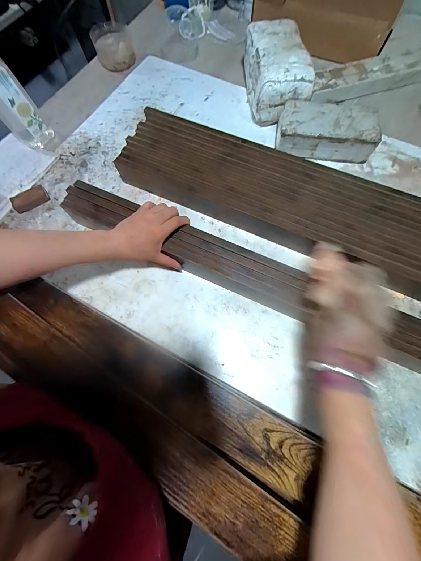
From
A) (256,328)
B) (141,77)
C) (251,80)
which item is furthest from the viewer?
(141,77)

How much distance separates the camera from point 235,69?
66.0 cm

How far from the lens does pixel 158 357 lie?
1.024 ft

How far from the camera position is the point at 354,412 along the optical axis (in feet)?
0.80

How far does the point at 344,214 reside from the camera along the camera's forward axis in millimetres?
415

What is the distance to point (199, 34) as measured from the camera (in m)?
0.70

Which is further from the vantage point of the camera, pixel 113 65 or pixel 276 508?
pixel 113 65

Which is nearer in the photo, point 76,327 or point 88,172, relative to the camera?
point 76,327

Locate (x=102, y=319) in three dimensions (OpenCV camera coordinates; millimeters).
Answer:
(-154, 56, 329)

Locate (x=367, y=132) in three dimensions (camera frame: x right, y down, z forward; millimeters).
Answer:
(331, -315, 470)

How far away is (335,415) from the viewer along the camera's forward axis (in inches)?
9.74

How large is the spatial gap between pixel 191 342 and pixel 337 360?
228 millimetres

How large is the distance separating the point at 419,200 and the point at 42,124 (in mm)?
845

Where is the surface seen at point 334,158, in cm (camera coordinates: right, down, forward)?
(28.7, -28.5, 52.1)

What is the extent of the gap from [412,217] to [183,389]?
1.598 feet

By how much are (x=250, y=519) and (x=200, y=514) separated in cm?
5.2

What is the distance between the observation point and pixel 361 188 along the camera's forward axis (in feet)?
1.42

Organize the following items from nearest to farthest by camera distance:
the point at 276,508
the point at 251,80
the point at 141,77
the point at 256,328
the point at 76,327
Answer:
the point at 276,508 < the point at 76,327 < the point at 256,328 < the point at 251,80 < the point at 141,77

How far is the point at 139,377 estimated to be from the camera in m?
0.30

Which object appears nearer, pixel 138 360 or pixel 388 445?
pixel 138 360

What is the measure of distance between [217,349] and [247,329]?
65mm

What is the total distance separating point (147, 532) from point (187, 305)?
28.1 cm

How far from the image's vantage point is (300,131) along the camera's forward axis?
18.72 inches
